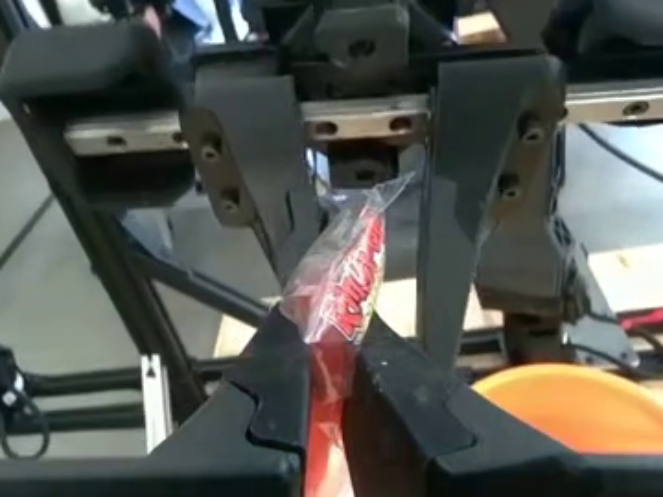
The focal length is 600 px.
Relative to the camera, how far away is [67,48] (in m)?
0.146

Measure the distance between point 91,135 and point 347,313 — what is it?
0.106 meters

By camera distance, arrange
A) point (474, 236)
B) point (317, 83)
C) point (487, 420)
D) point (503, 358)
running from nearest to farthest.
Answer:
point (487, 420)
point (474, 236)
point (317, 83)
point (503, 358)

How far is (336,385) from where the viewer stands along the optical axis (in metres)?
0.090

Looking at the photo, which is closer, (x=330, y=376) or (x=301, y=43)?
(x=330, y=376)

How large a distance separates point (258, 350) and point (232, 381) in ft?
0.033

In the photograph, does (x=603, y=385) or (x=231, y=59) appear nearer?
(x=231, y=59)

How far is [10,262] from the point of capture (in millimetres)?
2692

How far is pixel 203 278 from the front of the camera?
528 millimetres

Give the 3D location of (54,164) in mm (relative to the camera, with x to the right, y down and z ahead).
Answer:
(-80, -24, 167)

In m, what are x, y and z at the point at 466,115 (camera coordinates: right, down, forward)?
(0.030, -0.030, 0.138)

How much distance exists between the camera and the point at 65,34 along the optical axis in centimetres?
14.8

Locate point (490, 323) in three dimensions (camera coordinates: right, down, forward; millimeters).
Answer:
(169, 80, 664)

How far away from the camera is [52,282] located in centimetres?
248.5

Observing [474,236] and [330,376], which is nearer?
[330,376]

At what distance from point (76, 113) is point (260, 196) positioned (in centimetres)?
6.5

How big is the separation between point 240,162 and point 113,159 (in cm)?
6.3

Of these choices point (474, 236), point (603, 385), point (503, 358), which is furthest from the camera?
point (503, 358)

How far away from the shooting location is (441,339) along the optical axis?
131 mm

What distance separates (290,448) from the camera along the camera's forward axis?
61mm

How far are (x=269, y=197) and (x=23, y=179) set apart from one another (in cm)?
382.5

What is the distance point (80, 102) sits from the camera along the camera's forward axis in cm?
16.1

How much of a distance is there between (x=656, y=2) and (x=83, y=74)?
0.134m
